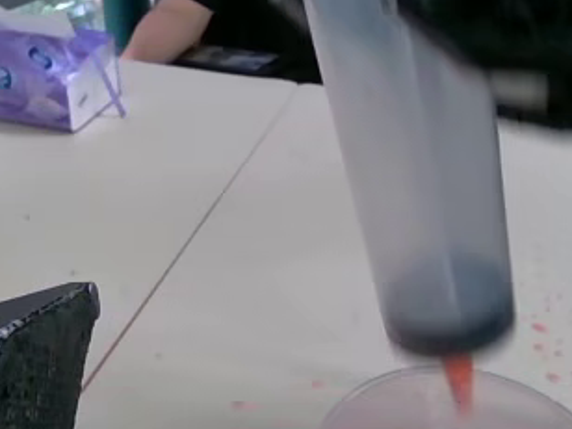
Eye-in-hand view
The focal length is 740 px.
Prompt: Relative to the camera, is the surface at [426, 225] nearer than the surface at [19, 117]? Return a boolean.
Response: True

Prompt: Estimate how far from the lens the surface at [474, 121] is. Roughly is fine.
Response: 18cm

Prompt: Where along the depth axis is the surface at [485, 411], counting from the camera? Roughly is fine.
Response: 24cm

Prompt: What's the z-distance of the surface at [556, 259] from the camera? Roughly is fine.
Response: 47cm

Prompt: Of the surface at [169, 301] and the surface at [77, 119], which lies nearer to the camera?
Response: The surface at [169, 301]

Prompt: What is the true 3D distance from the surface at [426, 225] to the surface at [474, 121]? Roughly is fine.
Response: 3cm

